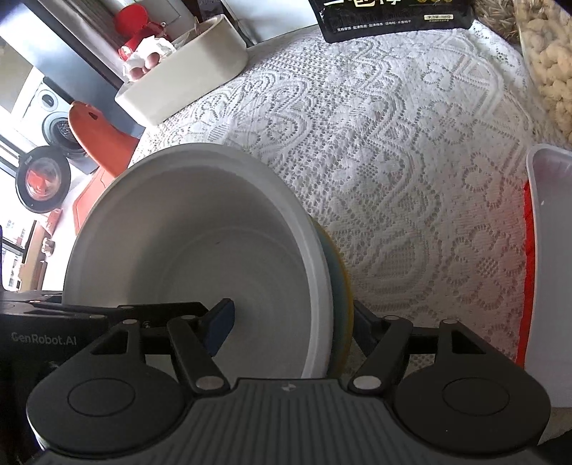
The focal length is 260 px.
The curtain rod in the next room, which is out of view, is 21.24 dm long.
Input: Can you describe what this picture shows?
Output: A black gripper is at a large pale bowl lying on its side on a patterned white tablecloth, with other containers around the table and a washing machine in the background.
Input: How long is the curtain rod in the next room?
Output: The curtain rod is 21.24 dm long.
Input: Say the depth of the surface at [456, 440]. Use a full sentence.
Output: The surface at [456, 440] appears at a camera distance of 3.3 centimetres.
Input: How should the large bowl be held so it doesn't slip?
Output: Firmly by the rim
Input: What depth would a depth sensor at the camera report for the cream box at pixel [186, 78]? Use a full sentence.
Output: The distance from the camera to the cream box at pixel [186, 78] is 35.4 centimetres.
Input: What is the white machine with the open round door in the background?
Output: A washing machine
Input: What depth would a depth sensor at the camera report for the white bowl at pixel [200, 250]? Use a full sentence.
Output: The camera is separated from the white bowl at pixel [200, 250] by 15.2 centimetres.
